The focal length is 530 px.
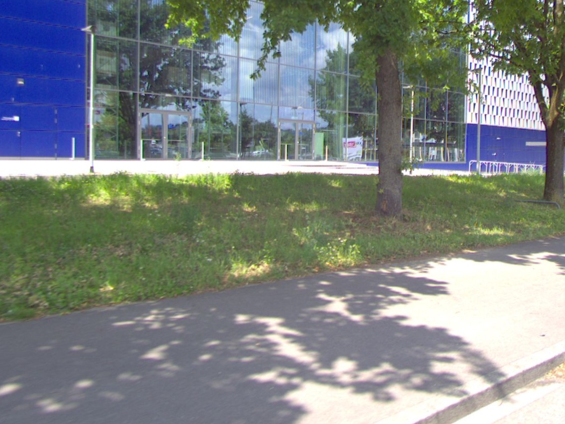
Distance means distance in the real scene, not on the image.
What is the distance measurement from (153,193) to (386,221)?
487 cm

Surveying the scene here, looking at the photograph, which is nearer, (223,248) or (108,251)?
(108,251)

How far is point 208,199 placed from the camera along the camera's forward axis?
37.8 ft

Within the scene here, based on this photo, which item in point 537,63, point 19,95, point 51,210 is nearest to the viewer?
point 51,210

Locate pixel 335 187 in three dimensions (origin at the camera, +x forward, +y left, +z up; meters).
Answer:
(14.32, -1.45, 0.63)

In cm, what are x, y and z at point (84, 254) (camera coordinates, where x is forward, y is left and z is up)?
(658, 233, -48)

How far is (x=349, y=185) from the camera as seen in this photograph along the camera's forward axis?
49.9 feet

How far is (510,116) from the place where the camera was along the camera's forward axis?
146 feet

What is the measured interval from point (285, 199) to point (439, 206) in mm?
3804

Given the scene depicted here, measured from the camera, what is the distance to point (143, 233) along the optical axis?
25.7 feet

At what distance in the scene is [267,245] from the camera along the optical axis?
25.4 ft

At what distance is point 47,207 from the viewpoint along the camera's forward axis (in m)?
9.26

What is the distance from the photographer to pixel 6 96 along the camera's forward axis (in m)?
21.0

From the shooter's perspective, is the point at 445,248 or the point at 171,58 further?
the point at 171,58

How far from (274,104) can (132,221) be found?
2116 cm

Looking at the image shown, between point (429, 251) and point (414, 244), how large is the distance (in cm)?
39

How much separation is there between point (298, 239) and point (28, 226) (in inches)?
154

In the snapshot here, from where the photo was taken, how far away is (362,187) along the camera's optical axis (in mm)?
15165

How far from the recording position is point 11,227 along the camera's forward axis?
8.04 meters

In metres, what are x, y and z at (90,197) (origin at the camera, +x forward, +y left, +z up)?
(10.54, 3.65, 0.28)

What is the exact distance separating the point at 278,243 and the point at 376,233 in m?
2.37

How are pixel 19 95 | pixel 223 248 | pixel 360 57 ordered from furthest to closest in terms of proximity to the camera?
pixel 19 95 → pixel 360 57 → pixel 223 248
